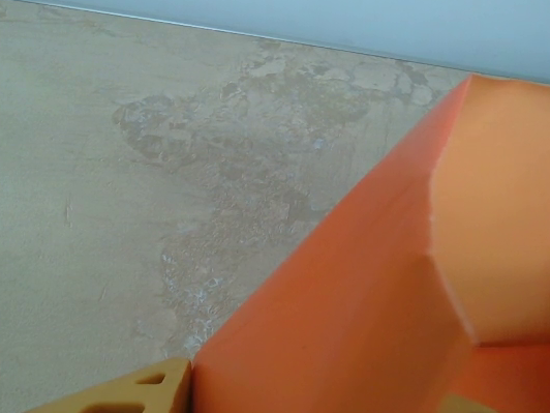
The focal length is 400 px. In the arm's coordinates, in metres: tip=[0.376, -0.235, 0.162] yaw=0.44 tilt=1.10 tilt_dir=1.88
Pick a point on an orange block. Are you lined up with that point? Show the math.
Orange block: at (353, 333)
Spot straight below the gripper: (248, 373)
Gap right in the image: about 0.002 m
Gap up in the image: about -0.008 m (measured in the arm's xy plane; from this camera angle, the point appears above the landing spot)
Image right, in the arm's axes = (cos(yaw), sin(yaw)) = (cos(0.44), sin(0.44)) = (0.905, 0.426)
Image up, in the arm's axes = (-sin(yaw), cos(yaw)) = (-0.426, 0.905)
Move = gap right * image right + gap up * image up = 0.002 * (0.905, 0.426) + (-0.008) * (-0.426, 0.905) = (0.005, -0.006) m
New position = tip + move = (0.376, -0.235) + (0.005, -0.006) = (0.381, -0.241) m
Distance to move = sqrt(0.005^2 + (-0.006)^2) = 0.008 m
Lined up (within 0.02 m)? 0.008 < 0.02, so yes
